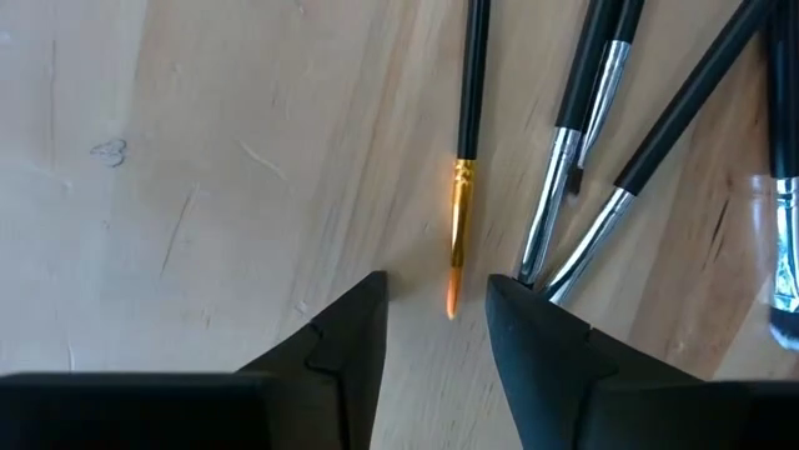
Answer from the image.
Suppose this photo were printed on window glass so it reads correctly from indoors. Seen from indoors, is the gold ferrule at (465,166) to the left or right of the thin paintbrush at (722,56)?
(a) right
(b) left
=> b
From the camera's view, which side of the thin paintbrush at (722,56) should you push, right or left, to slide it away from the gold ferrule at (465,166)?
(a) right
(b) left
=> b
